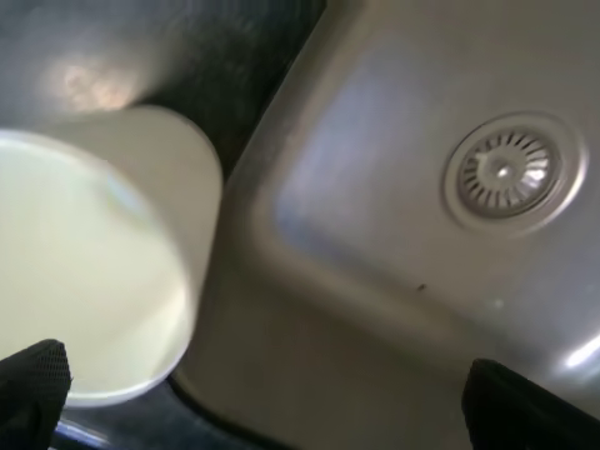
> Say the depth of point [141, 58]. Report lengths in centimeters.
15.2 cm
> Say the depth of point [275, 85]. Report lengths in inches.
6.2 in
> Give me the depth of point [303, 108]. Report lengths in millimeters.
168 mm
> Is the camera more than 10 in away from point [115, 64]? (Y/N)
N
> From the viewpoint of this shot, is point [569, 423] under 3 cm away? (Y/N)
N
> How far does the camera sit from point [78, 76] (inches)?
6.1 in
